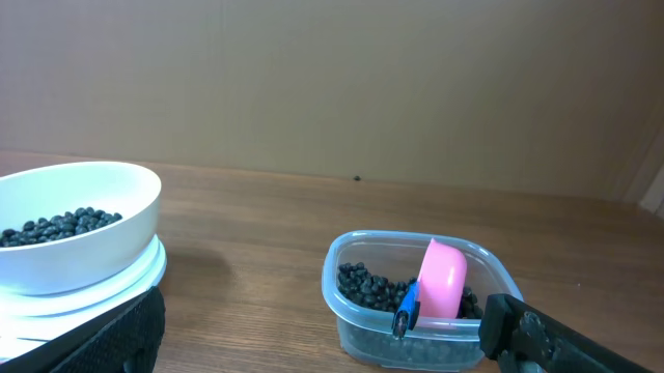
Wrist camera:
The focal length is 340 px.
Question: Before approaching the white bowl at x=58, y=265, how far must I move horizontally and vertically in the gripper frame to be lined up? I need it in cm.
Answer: The gripper should go 20.8 centimeters left and 9.1 centimeters down.

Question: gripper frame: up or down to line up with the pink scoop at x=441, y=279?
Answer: For pointing at the pink scoop at x=441, y=279, the required vertical shift in the gripper frame is down.

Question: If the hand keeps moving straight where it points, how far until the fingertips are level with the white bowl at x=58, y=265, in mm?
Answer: The white bowl at x=58, y=265: 133 millimeters.

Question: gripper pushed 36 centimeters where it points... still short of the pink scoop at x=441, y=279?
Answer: no

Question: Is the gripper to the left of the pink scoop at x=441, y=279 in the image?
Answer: yes

